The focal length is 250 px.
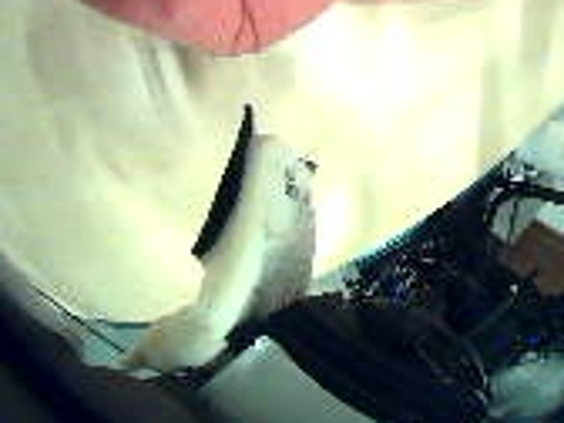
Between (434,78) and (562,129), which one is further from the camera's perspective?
(562,129)

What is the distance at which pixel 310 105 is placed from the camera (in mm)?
165

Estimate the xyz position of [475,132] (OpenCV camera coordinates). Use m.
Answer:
(0.209, -0.064, 0.228)

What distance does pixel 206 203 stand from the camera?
20.8 cm

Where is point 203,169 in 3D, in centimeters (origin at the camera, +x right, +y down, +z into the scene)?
(-5.4, -2.4, 18.7)

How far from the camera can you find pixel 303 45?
134 mm

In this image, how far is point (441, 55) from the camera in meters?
0.153

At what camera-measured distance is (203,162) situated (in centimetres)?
18.3

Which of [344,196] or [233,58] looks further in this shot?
[344,196]

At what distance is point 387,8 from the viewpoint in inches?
4.77

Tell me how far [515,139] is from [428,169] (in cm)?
18.3

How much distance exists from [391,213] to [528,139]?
30.5 centimetres

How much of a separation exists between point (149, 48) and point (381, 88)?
15.8 cm

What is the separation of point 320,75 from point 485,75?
0.183m

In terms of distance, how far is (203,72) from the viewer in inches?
5.49

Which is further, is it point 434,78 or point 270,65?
point 434,78

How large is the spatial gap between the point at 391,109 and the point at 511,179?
40.9 centimetres

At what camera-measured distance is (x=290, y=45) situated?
0.134 m

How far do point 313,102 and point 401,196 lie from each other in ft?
0.485

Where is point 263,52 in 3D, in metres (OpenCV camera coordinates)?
(-0.016, -0.087, 0.132)

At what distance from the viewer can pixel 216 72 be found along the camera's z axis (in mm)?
140
